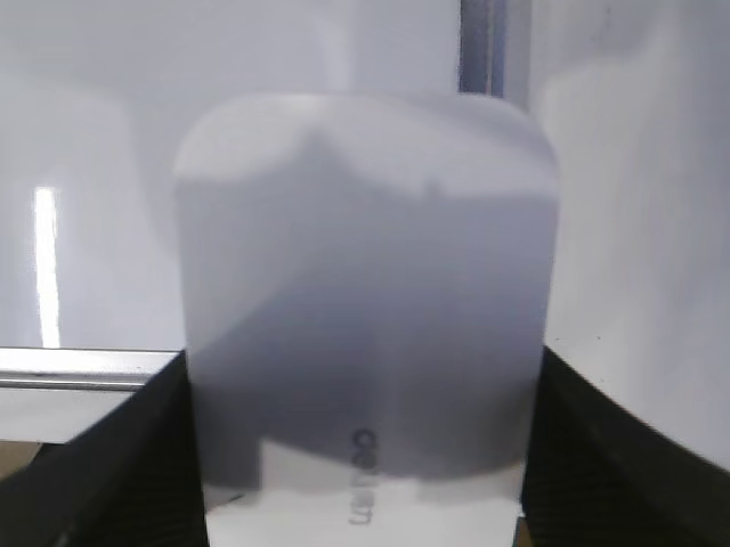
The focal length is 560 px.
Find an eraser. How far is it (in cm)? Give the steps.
Pixel: (365, 251)
Endpoints: (186, 321), (543, 321)
Size in pixels = 543 − 186 = 357 px
True size ≈ 6.1 cm
Depth = focal length × true size ÷ size in pixels = 560 × 6.1 ÷ 357 = 9.6 cm
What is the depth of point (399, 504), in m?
0.104
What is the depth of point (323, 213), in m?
0.091
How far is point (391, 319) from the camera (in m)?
0.095
